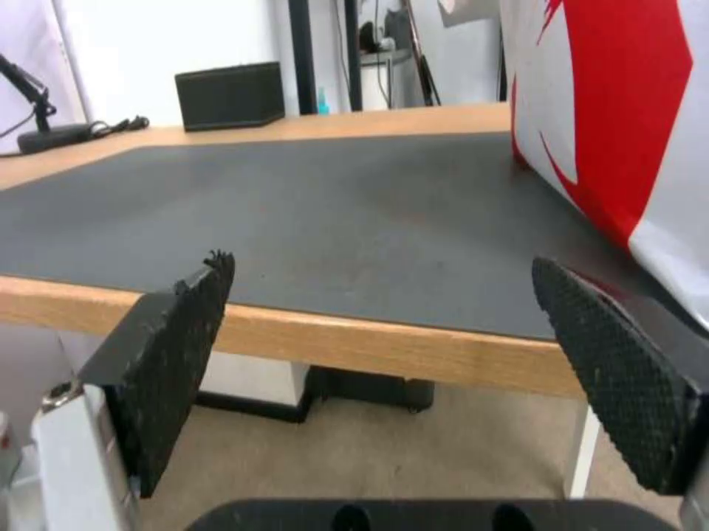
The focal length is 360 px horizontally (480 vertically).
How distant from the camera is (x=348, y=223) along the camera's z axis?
318 mm

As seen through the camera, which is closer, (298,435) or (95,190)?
(95,190)

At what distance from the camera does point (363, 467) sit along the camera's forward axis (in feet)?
3.483

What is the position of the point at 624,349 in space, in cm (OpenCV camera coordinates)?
(6.3, 1.5, 8.4)

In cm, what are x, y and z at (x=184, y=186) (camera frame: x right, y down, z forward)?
(-22.2, -7.6, 46.4)

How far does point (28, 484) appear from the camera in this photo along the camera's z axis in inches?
2.48

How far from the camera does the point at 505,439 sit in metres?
1.079

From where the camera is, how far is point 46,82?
0.987 m

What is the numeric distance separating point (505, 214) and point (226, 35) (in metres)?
0.821

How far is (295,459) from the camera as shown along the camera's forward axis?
1.104 meters

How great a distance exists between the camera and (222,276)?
122mm

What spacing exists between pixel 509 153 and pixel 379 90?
5.396ft

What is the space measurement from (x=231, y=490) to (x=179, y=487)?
0.169 meters

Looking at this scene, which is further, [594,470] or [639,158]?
[594,470]

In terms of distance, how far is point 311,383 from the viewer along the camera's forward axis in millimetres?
1250

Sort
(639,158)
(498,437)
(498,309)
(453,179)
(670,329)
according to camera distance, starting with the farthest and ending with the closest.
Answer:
(498,437), (453,179), (498,309), (639,158), (670,329)

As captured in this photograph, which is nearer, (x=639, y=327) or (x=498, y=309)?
(x=639, y=327)

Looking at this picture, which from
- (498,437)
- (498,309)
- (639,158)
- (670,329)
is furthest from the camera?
(498,437)

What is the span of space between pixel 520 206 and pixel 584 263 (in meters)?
0.084

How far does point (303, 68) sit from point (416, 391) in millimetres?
811

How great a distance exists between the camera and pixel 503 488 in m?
0.970

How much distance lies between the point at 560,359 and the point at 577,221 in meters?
0.125

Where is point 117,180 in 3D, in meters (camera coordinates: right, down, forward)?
(-0.352, -0.093, 0.528)
